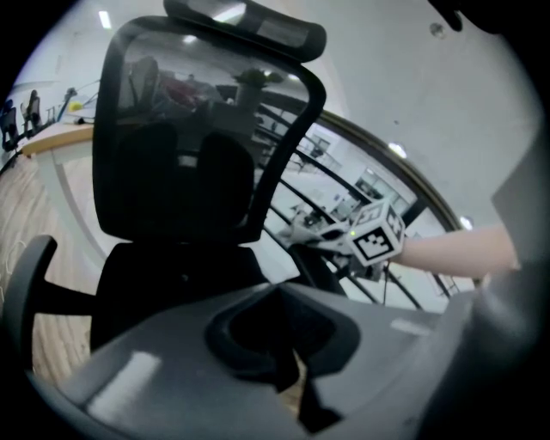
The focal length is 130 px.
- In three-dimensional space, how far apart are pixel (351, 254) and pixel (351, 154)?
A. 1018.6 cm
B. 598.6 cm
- B. 598.6 cm
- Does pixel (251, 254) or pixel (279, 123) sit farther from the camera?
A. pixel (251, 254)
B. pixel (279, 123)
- A. pixel (251, 254)
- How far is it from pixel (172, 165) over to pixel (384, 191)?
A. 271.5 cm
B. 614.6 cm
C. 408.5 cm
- B. 614.6 cm
